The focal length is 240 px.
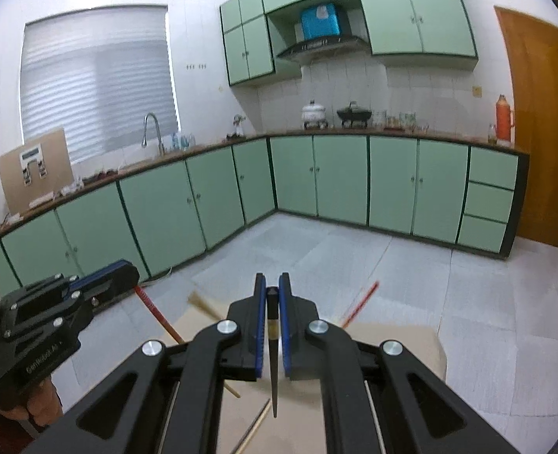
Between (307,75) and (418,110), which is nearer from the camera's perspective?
(418,110)

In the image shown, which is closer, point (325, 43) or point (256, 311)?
point (256, 311)

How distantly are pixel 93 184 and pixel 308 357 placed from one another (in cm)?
149.3

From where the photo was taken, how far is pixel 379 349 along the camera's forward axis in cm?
7.0

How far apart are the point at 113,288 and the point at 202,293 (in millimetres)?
1359

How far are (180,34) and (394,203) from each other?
2.44m

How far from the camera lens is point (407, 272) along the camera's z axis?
4.315 feet

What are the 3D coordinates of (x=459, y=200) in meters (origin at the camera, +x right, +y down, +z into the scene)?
(1.202, -0.169, 1.262)

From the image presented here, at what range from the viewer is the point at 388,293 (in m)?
1.19

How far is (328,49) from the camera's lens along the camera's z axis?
5.055 ft

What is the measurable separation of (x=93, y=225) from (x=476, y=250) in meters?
2.52

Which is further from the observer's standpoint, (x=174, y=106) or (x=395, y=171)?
(x=174, y=106)

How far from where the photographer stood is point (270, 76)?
1.99m

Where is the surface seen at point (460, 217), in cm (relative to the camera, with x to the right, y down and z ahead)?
(124.4, -5.7, 129.6)

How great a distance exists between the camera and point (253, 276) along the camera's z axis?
1506mm

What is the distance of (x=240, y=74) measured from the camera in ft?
6.75

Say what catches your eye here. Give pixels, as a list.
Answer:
- black chopstick (272, 361)

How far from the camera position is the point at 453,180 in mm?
1236
